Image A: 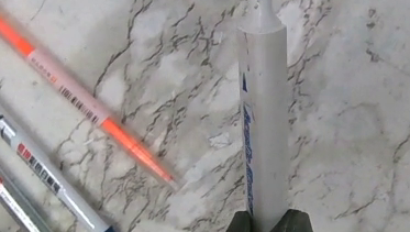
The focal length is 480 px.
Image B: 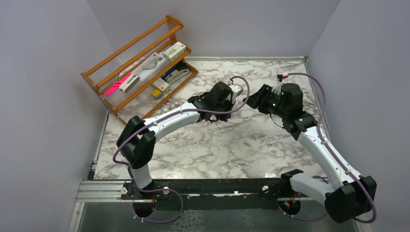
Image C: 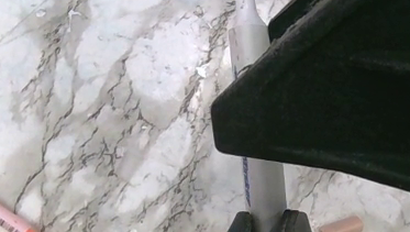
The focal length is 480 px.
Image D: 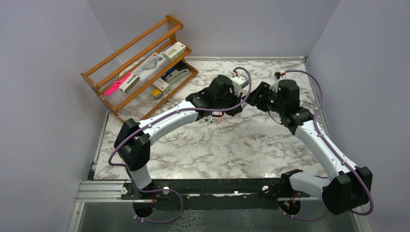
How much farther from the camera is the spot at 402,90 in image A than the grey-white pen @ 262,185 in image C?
0.130 m

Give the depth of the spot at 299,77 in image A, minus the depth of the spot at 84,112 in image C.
-0.066 m

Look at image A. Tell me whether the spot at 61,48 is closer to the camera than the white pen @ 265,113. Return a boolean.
false

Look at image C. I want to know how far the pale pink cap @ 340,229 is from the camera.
0.325 m

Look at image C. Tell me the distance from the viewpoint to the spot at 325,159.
0.095 m

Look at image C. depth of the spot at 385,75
0.084 m

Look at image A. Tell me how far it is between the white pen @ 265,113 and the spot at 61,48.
0.173 m

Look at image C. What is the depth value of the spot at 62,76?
0.335 m

